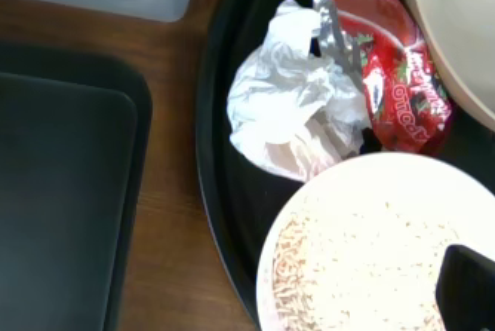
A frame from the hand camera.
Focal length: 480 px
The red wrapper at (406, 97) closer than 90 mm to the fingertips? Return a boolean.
false
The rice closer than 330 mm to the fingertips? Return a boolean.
true
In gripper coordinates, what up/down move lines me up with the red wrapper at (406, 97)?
down 30 mm
